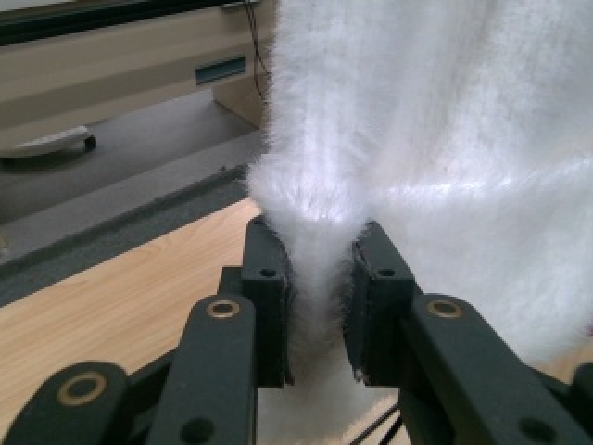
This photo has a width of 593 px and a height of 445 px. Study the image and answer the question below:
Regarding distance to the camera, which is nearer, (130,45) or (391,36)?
(391,36)

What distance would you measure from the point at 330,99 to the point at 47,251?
141.5 centimetres

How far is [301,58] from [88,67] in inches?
52.01

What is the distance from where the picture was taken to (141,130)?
6.033ft

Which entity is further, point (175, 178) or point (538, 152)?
point (175, 178)

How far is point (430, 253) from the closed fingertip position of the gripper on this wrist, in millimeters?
53

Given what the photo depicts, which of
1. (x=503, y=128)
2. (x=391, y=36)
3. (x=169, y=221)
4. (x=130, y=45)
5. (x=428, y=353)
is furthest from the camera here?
(x=169, y=221)

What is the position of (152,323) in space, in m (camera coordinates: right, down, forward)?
(-0.134, 0.094, 0.366)

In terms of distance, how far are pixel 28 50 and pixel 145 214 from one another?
0.596m

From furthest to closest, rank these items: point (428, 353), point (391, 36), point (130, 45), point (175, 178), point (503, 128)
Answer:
1. point (175, 178)
2. point (130, 45)
3. point (503, 128)
4. point (391, 36)
5. point (428, 353)

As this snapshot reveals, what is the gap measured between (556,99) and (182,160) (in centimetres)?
163.8

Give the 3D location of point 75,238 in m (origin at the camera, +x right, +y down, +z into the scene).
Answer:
(-0.735, 0.052, 1.282)

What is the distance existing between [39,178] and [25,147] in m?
0.134

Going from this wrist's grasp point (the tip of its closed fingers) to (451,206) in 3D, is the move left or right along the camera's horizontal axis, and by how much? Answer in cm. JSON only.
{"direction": "right", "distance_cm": 4.7}

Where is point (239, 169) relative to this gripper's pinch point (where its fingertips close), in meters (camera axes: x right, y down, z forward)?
(-0.231, -0.220, 1.493)

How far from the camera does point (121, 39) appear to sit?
3.901ft

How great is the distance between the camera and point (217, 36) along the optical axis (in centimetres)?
140.6

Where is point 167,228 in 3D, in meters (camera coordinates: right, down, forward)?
(-0.438, 0.022, 1.339)

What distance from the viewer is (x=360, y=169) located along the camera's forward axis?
0.097 m

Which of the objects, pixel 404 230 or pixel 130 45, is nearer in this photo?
pixel 404 230

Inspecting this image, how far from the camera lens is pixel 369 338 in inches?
3.17

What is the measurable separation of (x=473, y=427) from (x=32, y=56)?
1.340 meters

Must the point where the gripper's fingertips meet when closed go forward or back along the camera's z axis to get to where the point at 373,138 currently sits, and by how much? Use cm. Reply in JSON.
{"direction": "back", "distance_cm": 1.9}

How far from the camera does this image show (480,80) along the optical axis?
112mm

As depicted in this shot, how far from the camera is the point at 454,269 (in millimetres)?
157

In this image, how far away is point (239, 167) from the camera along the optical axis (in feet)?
5.345

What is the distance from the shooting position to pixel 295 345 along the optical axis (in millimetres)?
99
